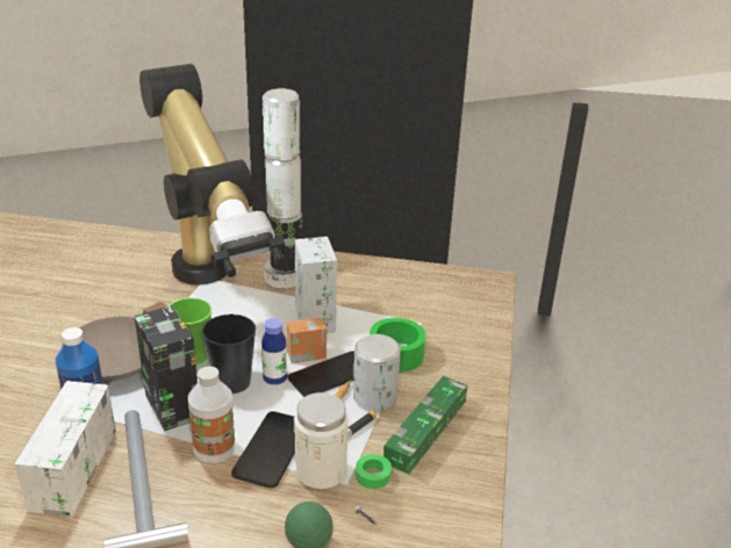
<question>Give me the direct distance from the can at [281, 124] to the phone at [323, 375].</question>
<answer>0.46 m.</answer>
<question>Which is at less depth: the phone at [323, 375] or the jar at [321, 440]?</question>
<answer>The jar.</answer>
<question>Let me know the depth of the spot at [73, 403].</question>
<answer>1.22 m.</answer>
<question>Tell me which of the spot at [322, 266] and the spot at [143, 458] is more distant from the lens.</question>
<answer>The spot at [322, 266].</answer>
